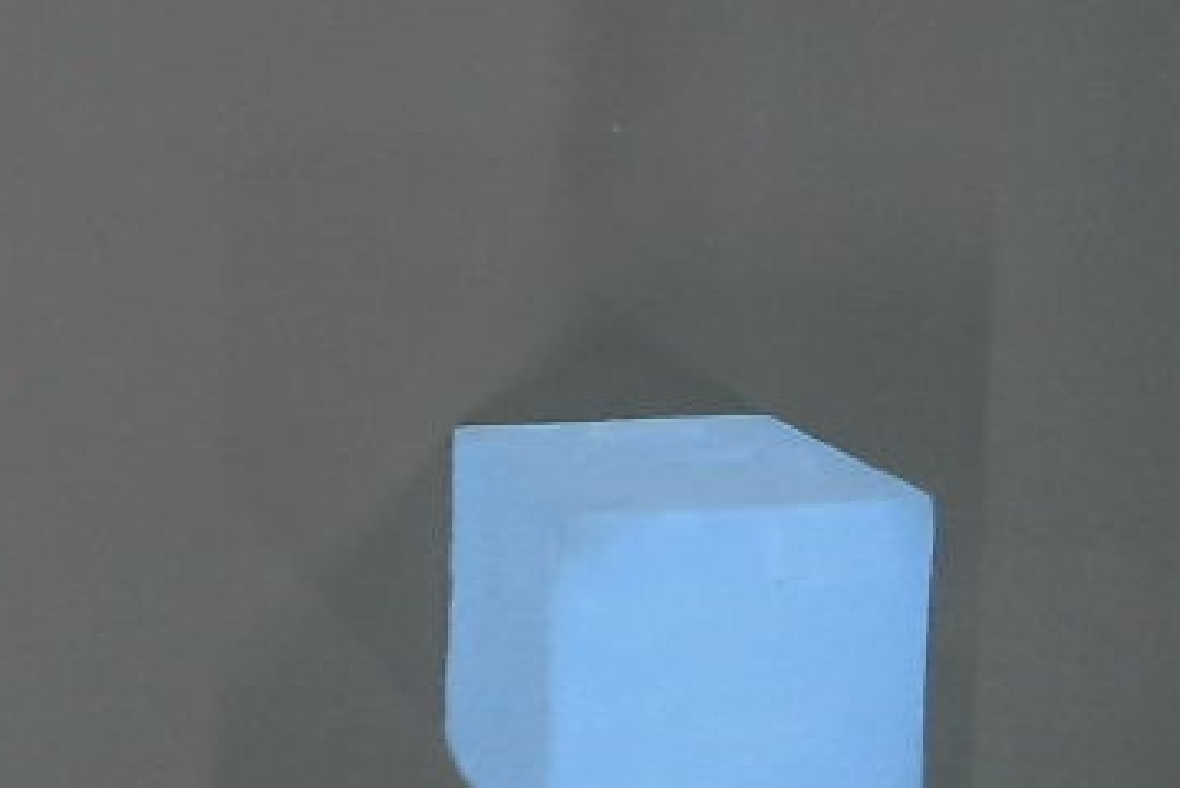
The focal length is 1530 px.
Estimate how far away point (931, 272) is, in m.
0.30
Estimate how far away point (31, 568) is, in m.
0.27
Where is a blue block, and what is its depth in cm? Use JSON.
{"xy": [687, 598], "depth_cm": 22.9}
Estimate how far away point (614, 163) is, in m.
0.29
